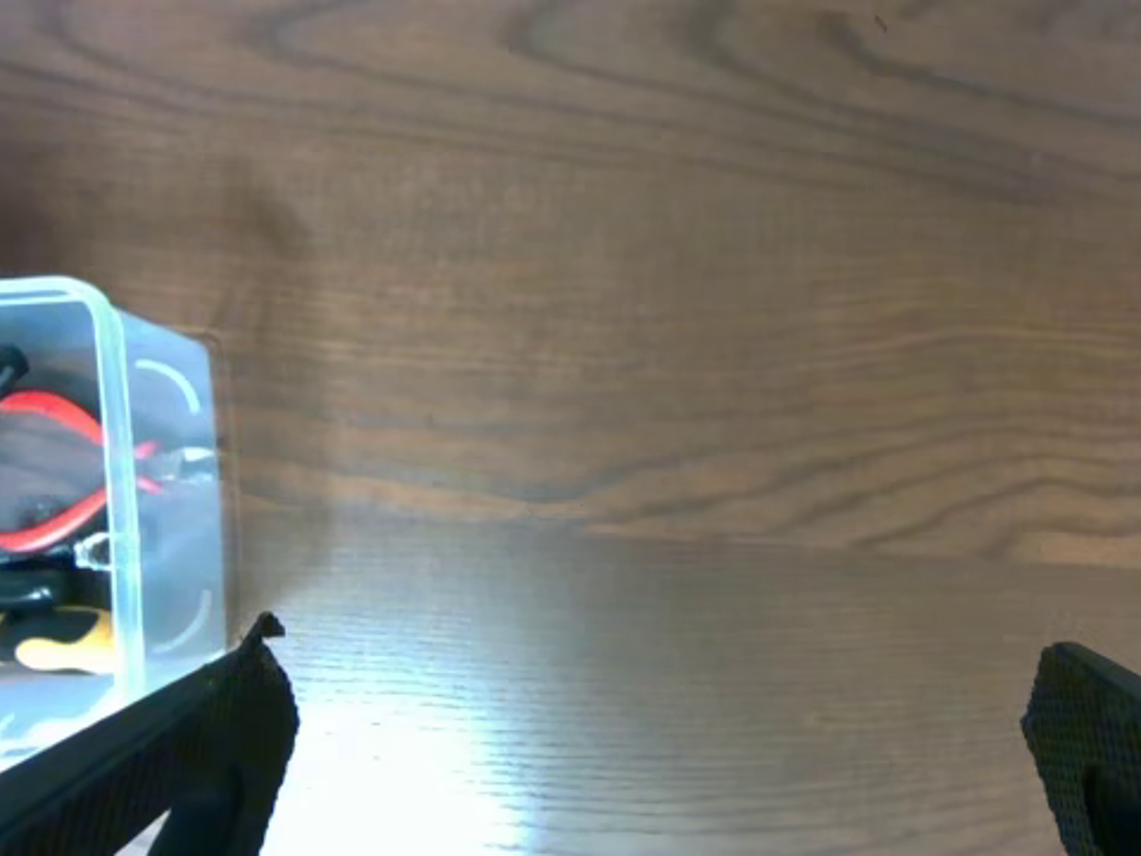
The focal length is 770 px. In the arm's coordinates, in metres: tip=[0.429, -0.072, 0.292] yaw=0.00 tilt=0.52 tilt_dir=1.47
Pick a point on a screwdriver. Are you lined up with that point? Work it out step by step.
Screwdriver: pixel (51, 640)
Where the gripper would land: (624, 542)
Error right in the image ≈ -0.262 m
Error up in the image ≈ -0.044 m
Image right, in the arm's axes = (cos(yaw), sin(yaw)) = (cos(0.00), sin(0.00)) = (1.000, 0.000)
Image up, in the arm's axes = (-sin(yaw), cos(yaw)) = (0.000, 1.000)
Move = error right * image right + error up * image up = -0.262 * (1.000, 0.000) + (-0.044) * (0.000, 1.000) = (-0.262, -0.044) m
New position = tip + move = (0.429, -0.072) + (-0.262, -0.044) = (0.167, -0.116) m
Distance to move = sqrt((-0.262)^2 + (-0.044)^2) = 0.266 m
Lined up (within 0.02 m)? 0.266 >= 0.02, so no
